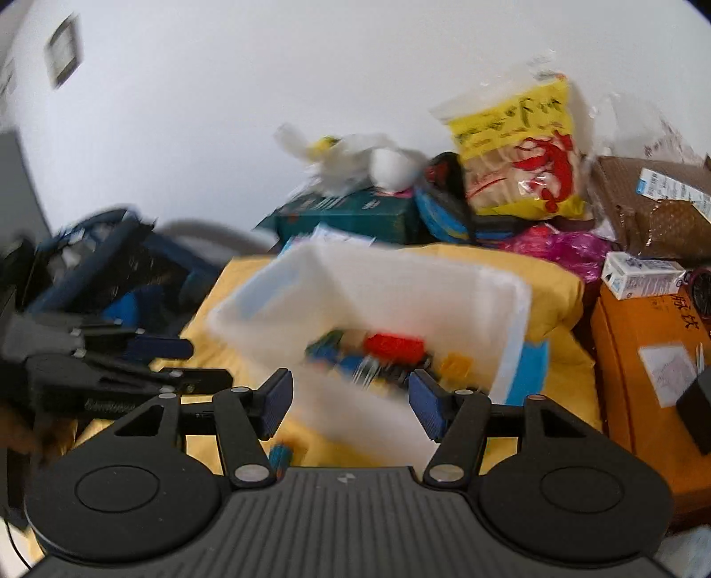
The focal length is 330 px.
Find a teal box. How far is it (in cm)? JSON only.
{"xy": [347, 213], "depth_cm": 58.1}
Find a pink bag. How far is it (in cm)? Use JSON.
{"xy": [560, 248], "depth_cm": 42.4}
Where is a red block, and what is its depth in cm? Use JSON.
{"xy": [393, 347], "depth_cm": 38.7}
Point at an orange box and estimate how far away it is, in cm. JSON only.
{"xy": [635, 351], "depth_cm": 24.3}
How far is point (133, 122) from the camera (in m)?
0.78
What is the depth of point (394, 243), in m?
0.57
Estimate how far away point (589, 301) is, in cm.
39.1
